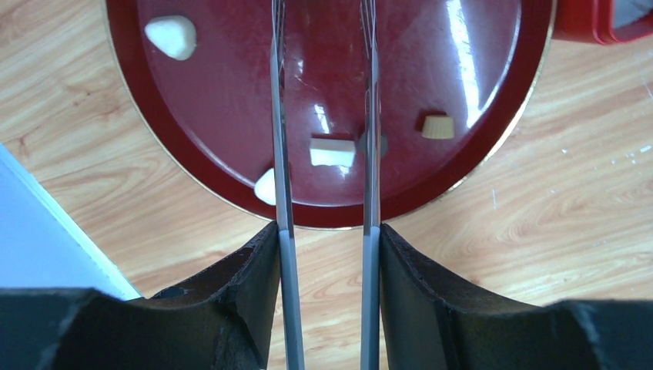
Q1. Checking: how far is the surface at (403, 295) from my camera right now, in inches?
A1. About 3.6 in

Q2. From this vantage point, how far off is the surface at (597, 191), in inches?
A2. About 12.2 in

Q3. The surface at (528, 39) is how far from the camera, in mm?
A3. About 236 mm

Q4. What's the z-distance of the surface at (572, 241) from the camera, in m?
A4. About 0.336 m

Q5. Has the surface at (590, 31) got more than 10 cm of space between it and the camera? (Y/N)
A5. Y

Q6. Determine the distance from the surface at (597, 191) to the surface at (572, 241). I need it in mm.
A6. About 58 mm

